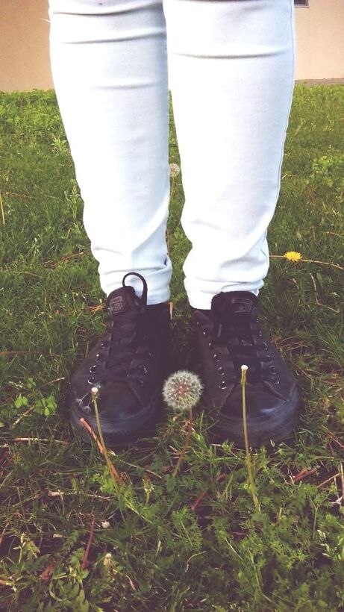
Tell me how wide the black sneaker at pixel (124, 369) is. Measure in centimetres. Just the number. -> 8.8
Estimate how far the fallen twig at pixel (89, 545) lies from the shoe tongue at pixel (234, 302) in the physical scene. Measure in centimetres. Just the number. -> 30.0
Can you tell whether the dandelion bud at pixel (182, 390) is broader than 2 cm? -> Yes
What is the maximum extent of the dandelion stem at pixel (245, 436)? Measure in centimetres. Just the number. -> 12.7
